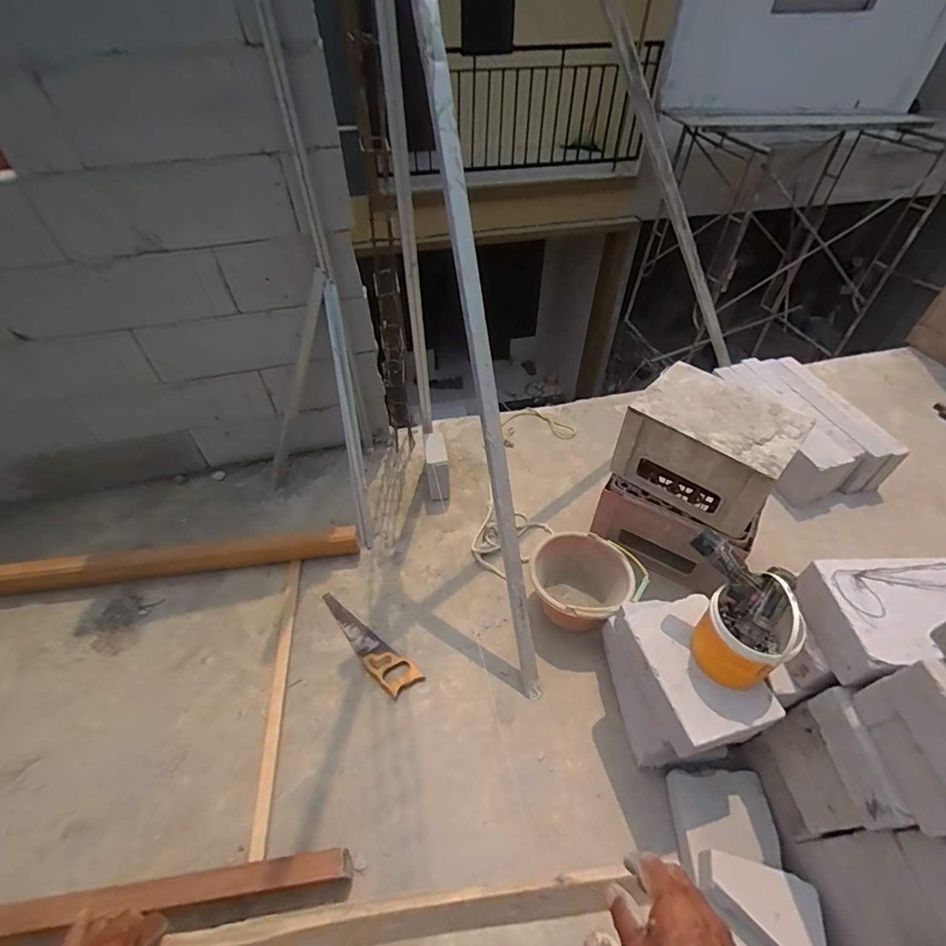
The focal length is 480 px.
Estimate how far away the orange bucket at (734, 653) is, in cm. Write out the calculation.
Endpoints: (698, 667), (793, 594)
True size ≈ 22.7 cm
Size in pixels = √((793 - 698)² + (667 - 594)²) = 120 px
Distance from the camera = focal length × true size / size in pixels = 480 × 22.7 / 120 = 90.8 cm
